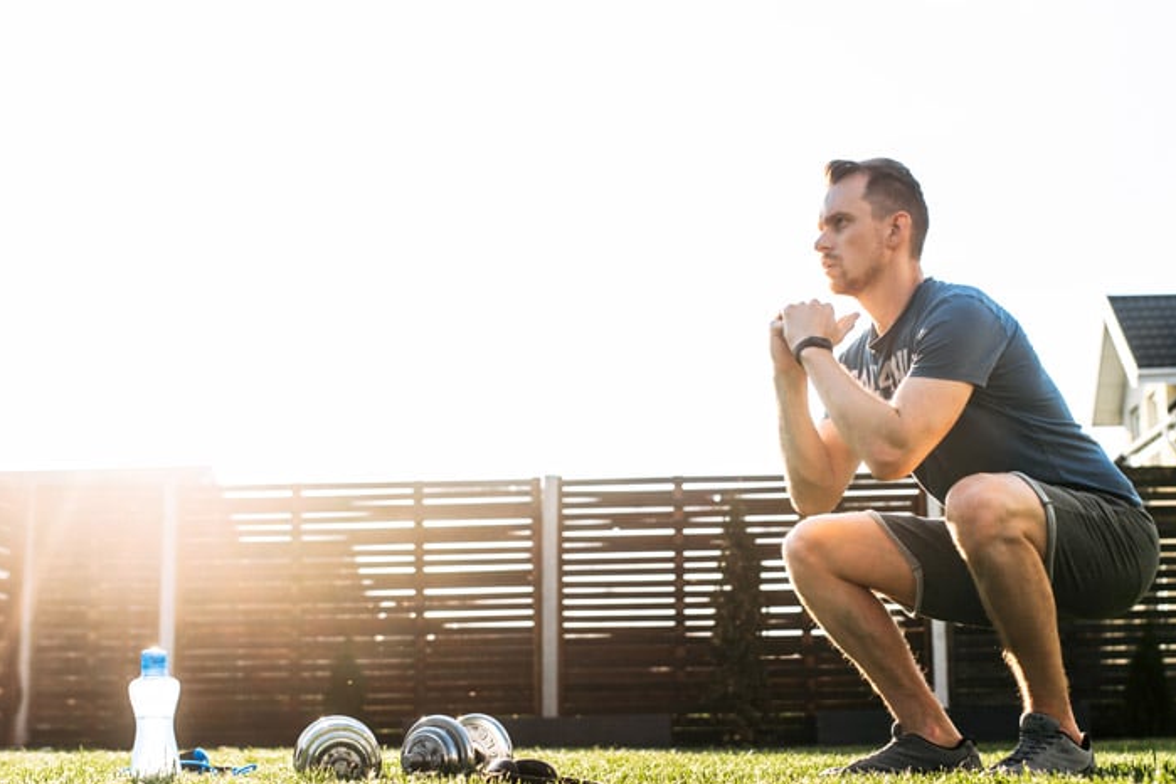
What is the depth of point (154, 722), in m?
4.234
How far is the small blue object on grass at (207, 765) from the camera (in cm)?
453.1
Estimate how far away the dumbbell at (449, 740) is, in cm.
392.0
